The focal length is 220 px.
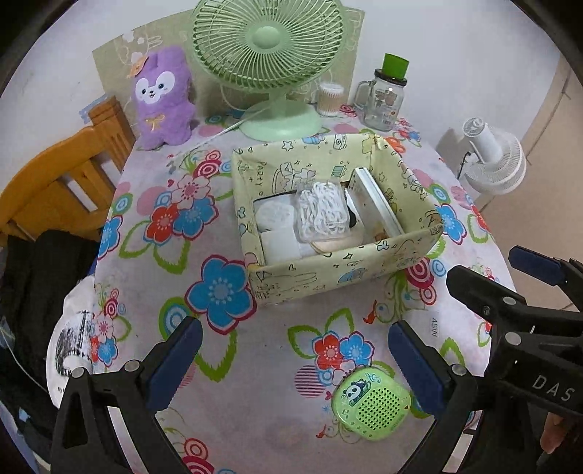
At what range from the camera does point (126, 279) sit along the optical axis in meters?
0.248

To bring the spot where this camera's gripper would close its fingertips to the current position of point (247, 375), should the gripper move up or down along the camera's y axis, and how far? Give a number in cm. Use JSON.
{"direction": "down", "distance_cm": 9.4}

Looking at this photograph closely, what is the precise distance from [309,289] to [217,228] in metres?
0.155

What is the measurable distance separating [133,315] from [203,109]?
467mm

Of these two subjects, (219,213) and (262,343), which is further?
(219,213)

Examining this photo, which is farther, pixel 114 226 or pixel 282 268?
pixel 114 226

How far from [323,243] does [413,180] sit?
13.1cm

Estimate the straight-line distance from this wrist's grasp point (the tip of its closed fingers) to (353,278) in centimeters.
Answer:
11.3

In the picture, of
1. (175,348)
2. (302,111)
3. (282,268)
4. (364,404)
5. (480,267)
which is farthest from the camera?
(302,111)

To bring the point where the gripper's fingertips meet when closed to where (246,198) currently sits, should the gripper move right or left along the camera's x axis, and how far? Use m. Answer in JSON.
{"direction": "left", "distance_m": 0.044}

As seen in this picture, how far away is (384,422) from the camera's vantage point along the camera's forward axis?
18.0cm

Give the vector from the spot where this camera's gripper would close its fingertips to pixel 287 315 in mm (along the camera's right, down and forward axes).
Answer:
(-7, 33, 112)

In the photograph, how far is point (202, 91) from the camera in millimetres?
378

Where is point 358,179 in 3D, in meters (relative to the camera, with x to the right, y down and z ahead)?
(0.088, -0.101, 0.282)

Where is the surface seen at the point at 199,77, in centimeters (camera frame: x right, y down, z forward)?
(-20.7, -38.6, 34.2)

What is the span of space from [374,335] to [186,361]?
0.691ft

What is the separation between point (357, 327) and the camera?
239 millimetres

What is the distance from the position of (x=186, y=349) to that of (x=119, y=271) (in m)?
0.262

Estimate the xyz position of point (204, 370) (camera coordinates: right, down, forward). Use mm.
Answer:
(-98, 128, 208)

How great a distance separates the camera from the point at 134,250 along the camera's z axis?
0.883 ft

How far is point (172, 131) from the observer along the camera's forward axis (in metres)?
0.350

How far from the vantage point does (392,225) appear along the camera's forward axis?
244mm

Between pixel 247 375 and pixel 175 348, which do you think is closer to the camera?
pixel 175 348

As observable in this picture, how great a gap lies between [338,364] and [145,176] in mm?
441

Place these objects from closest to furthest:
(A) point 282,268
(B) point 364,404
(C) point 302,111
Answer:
(A) point 282,268, (B) point 364,404, (C) point 302,111

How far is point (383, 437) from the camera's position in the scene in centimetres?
17.1

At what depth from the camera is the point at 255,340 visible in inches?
8.99
